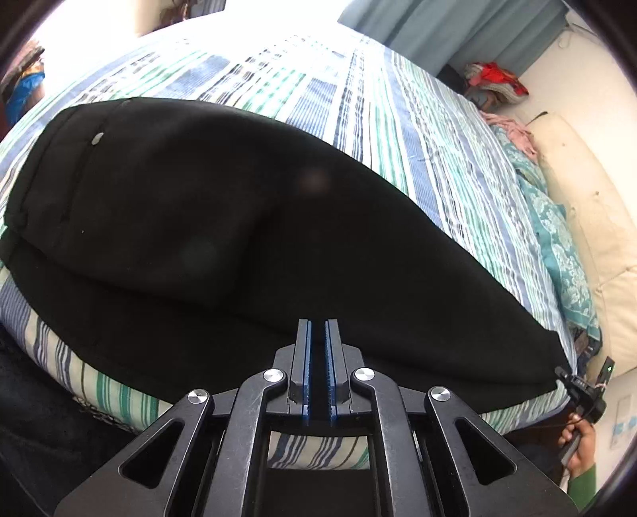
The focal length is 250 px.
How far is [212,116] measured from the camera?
14.2 cm

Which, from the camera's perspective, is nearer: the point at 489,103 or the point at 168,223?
the point at 168,223

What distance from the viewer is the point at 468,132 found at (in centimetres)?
76.7

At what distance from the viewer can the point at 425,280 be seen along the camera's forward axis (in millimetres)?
190

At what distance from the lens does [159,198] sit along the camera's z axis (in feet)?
0.39

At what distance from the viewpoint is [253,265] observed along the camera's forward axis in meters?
0.15

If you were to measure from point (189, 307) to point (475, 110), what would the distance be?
6.095ft

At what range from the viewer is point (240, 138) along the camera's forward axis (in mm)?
151

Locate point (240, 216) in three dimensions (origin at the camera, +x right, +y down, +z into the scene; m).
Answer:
(-0.046, -0.028, 0.144)

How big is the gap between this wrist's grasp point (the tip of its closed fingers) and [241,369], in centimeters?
5.2

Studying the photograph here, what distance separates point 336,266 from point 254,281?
5.8cm

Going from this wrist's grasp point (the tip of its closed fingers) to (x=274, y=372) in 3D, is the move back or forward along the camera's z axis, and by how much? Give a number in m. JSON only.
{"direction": "back", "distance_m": 0.056}

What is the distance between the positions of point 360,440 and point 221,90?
430 mm

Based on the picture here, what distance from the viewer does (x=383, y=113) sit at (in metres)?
0.42

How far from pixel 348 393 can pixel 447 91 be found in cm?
165.2

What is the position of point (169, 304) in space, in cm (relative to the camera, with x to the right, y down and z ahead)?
(-8.8, 2.5, 12.8)

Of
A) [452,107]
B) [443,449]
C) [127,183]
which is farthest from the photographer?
[452,107]

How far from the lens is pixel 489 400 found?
0.20 meters

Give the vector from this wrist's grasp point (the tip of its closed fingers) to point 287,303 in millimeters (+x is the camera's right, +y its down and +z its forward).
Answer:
(-18, -9, 22)

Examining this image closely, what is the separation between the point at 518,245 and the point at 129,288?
0.76 meters

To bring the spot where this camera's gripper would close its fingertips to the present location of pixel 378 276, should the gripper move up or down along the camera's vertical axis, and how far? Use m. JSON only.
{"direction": "up", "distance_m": 0.024}

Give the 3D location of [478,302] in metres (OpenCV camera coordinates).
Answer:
(0.164, 0.040, 0.207)

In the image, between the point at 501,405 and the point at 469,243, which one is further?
the point at 469,243

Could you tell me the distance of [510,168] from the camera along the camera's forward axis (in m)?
0.81

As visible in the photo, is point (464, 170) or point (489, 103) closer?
point (464, 170)

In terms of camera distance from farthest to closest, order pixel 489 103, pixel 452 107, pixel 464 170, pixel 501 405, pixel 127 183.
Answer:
pixel 489 103
pixel 452 107
pixel 464 170
pixel 501 405
pixel 127 183

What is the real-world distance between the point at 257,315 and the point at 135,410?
11.1 cm
